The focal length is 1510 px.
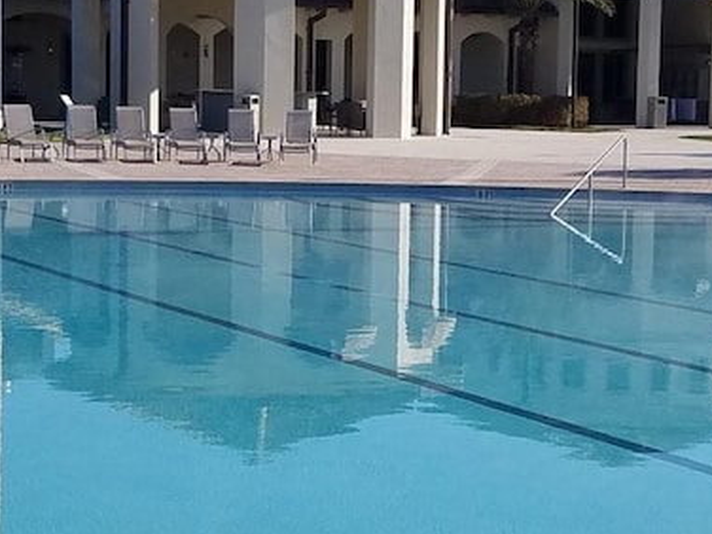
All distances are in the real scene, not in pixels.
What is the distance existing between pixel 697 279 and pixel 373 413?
6955 millimetres

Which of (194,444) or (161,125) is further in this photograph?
(161,125)

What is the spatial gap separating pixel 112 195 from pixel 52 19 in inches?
825

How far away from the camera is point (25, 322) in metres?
12.8

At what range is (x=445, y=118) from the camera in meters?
36.9

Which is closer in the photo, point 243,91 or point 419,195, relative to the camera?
point 419,195

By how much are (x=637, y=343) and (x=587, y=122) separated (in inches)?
1338

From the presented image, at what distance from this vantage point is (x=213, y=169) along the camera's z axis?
25.3m

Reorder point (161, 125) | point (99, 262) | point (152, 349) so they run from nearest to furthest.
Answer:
point (152, 349) → point (99, 262) → point (161, 125)

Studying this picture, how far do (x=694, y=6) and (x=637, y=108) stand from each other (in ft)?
16.1

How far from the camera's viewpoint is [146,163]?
2641 cm

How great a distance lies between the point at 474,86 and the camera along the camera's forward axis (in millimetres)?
48815

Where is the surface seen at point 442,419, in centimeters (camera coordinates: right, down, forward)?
(56, 98, 974)

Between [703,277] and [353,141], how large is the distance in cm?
1837

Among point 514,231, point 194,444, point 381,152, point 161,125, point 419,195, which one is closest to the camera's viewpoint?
point 194,444

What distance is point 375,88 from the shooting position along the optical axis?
33696mm

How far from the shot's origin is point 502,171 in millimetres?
26074

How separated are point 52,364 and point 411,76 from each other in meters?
24.4

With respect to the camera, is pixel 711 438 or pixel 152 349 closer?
pixel 711 438

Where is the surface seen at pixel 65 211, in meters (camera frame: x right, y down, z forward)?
(-3.97, -0.77, 20.85)

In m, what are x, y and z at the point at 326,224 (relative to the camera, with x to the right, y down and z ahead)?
(-0.38, -0.56, 19.89)

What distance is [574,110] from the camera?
44.0m

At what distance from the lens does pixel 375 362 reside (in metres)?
11.4
